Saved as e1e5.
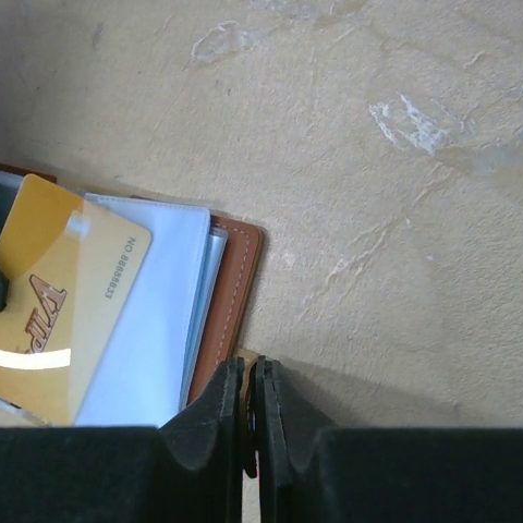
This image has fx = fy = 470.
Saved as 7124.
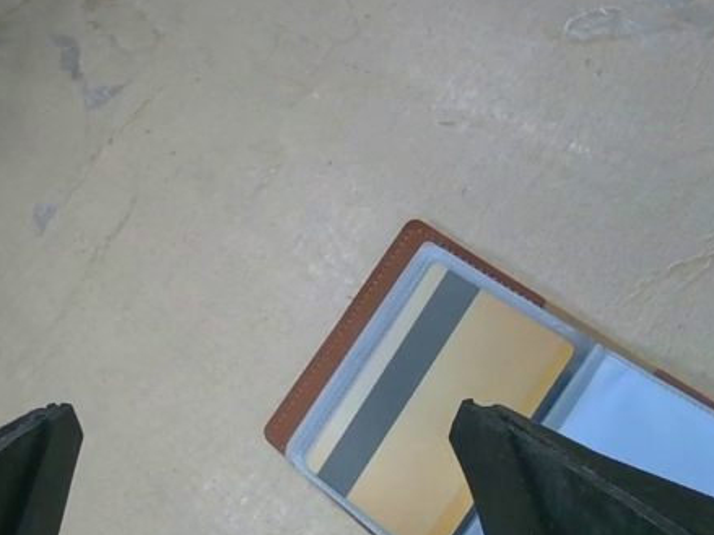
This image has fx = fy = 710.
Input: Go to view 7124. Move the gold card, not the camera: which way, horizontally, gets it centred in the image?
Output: Left.
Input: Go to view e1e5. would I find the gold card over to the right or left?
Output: Left.
